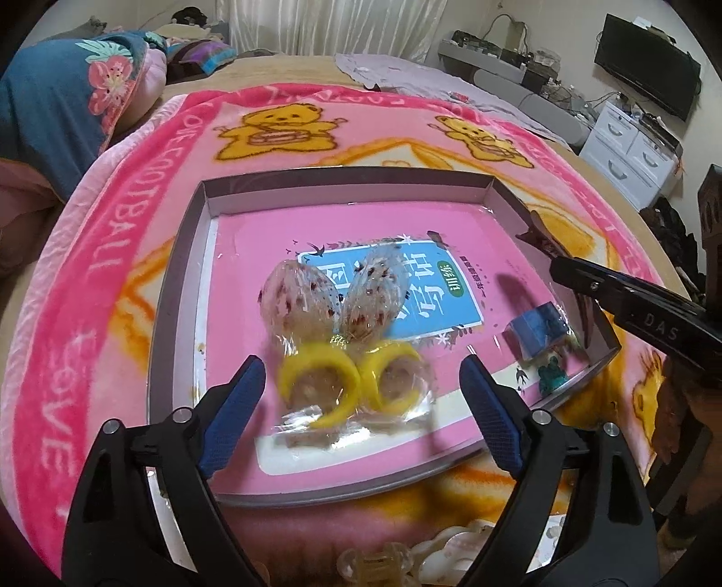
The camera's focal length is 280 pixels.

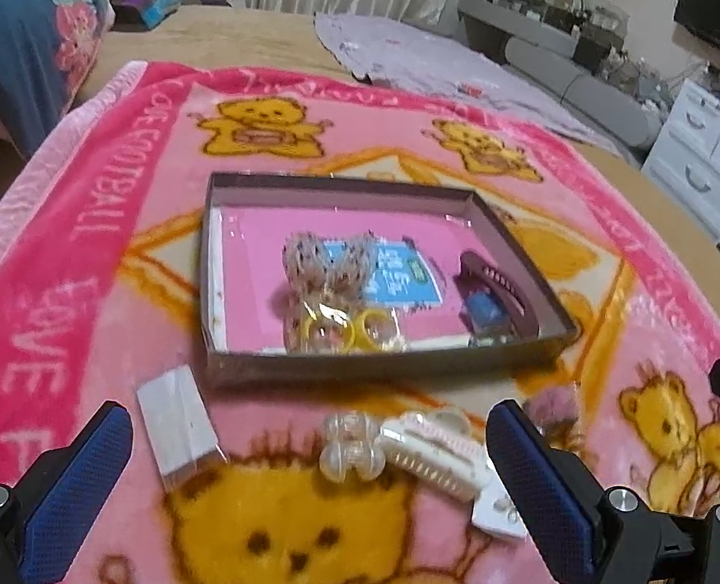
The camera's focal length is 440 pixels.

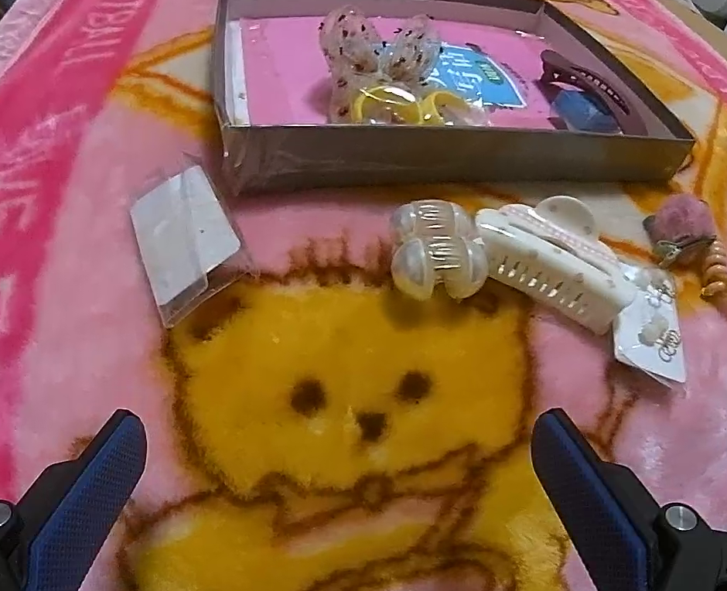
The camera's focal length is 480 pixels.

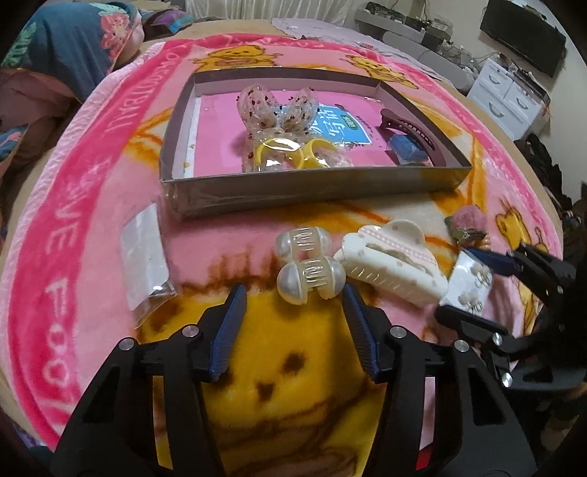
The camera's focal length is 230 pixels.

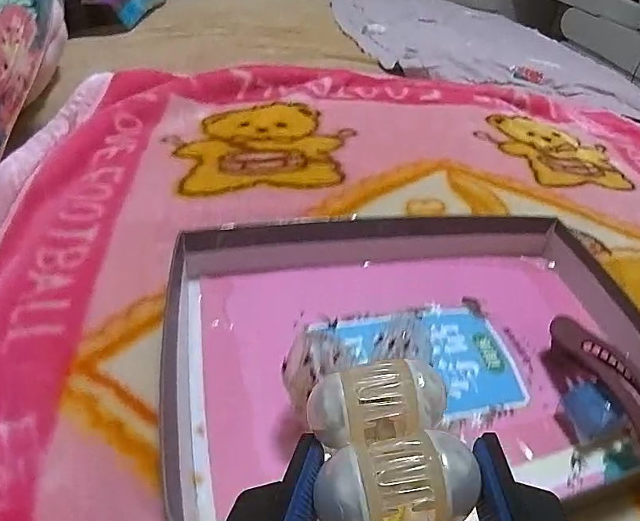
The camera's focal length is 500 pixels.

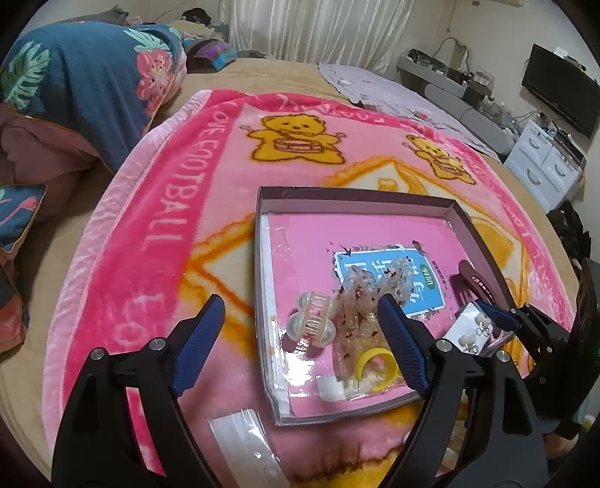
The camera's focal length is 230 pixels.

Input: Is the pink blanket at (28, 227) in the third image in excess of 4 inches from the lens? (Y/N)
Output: Y
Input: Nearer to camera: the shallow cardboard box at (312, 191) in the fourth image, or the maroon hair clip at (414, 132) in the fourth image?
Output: the shallow cardboard box
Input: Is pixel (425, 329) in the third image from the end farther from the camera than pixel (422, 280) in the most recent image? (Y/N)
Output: N
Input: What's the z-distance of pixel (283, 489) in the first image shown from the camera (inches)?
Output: 4.2 inches
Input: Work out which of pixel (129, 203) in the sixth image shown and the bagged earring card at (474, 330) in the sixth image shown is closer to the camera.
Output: the bagged earring card at (474, 330) in the sixth image shown
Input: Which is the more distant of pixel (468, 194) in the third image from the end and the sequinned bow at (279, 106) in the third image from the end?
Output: pixel (468, 194) in the third image from the end
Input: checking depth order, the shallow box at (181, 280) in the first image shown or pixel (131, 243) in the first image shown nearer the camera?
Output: the shallow box at (181, 280) in the first image shown
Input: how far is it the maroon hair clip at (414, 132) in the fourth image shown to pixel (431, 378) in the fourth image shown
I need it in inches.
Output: 9.3 inches
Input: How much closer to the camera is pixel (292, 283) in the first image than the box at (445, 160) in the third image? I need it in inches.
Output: 3.9 inches
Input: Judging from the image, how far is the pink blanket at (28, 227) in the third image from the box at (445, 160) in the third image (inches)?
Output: 8.3 inches
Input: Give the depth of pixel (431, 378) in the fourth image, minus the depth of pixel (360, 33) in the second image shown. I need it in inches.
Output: -47.2 inches
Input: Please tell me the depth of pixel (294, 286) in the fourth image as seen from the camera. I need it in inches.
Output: 4.4 inches
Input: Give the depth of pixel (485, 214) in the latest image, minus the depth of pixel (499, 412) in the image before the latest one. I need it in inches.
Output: 4.2 inches
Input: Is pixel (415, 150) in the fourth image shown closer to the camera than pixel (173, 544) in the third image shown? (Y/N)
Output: N
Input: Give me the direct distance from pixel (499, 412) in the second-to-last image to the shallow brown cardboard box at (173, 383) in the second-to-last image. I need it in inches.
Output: 7.3 inches
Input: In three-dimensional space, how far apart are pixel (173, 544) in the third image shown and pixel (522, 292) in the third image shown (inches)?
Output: 6.6 inches
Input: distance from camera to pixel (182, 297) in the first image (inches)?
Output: 5.9 inches
